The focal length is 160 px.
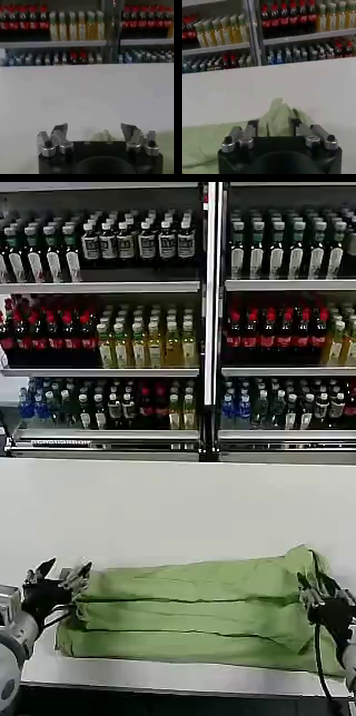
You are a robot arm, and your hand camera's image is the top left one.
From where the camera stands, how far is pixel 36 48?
1.427 m

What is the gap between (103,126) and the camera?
295 mm

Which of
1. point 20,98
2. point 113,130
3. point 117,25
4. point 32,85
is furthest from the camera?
point 117,25

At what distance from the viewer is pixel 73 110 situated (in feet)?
1.108

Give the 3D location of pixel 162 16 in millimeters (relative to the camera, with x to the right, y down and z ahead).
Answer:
(601, -560, 1239)

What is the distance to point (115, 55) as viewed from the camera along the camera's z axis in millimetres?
1219

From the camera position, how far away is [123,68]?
55.7 centimetres

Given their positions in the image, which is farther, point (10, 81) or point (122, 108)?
point (10, 81)

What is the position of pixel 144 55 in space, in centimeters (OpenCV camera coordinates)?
(50.4, -27.3, 136.2)

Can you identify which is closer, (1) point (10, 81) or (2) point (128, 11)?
(1) point (10, 81)

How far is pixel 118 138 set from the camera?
0.271 meters

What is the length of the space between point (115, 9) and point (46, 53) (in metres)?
0.711

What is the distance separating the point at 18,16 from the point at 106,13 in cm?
64.3

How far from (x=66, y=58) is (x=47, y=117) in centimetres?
103.9

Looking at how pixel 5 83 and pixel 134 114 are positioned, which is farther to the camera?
pixel 5 83

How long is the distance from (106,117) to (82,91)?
0.118 metres

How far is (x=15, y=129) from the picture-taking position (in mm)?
285

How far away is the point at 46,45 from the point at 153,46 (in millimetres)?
1041

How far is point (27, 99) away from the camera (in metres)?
0.372

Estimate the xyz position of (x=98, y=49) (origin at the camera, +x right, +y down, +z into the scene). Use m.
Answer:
(0.105, -0.338, 1.430)

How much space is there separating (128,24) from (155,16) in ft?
0.749

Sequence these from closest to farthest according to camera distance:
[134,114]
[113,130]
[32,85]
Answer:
[113,130] < [134,114] < [32,85]

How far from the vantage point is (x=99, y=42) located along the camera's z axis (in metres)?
1.228
